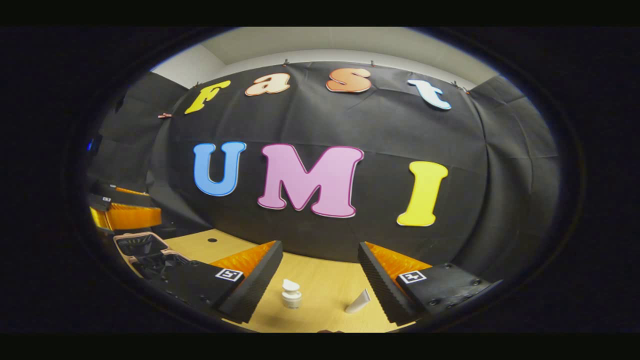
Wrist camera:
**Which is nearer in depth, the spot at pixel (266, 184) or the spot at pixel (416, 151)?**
The spot at pixel (416, 151)

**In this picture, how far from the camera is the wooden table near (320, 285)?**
17.9 in

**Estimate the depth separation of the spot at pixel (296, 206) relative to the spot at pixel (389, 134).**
3.9 in

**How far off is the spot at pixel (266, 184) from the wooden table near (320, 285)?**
19.0 in

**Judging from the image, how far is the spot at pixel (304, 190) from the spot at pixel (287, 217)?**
5.7 in

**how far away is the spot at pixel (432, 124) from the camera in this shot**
15.8 in

